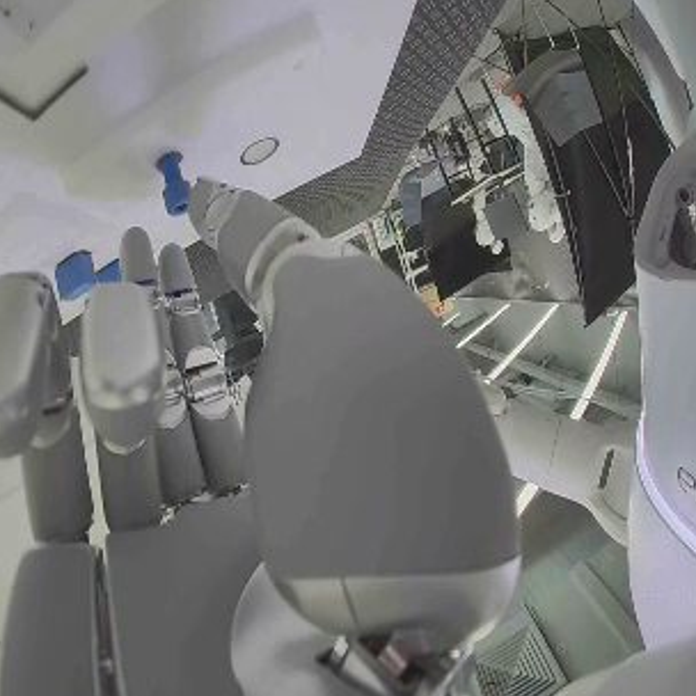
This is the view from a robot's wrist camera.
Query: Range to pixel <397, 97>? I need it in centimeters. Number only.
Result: 18.2
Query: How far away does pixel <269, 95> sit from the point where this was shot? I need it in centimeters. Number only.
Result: 10.5
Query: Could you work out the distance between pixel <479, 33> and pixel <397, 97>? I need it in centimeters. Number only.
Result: 6.5
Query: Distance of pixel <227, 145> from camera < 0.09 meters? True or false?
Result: False.
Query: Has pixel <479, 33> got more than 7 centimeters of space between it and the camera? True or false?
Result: True.
